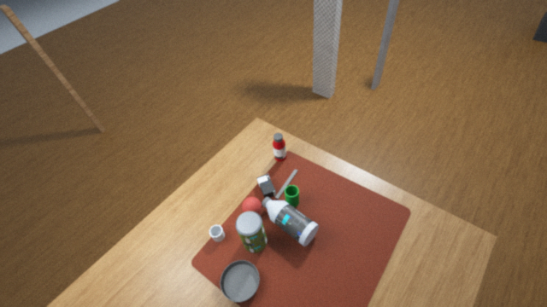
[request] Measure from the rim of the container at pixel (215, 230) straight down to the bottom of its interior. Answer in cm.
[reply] 3 cm
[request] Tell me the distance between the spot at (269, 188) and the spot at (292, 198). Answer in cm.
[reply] 9 cm
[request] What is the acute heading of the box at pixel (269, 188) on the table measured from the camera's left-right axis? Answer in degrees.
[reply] 70°
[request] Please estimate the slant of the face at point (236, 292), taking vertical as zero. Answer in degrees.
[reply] 90°
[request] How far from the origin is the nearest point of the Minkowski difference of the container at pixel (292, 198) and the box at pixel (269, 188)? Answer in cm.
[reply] 4 cm
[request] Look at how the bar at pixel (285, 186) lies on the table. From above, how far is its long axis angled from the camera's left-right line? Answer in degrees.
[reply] 57°
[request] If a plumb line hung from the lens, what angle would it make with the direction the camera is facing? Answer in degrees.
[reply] 40°
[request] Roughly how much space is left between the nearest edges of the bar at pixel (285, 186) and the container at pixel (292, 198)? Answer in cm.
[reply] 2 cm
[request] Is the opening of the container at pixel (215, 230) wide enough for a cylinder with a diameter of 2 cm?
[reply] yes
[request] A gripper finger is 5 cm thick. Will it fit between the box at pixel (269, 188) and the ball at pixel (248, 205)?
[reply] no
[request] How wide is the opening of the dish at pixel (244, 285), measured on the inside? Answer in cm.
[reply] 10 cm
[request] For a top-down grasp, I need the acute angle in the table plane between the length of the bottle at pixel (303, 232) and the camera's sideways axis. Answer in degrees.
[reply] 42°
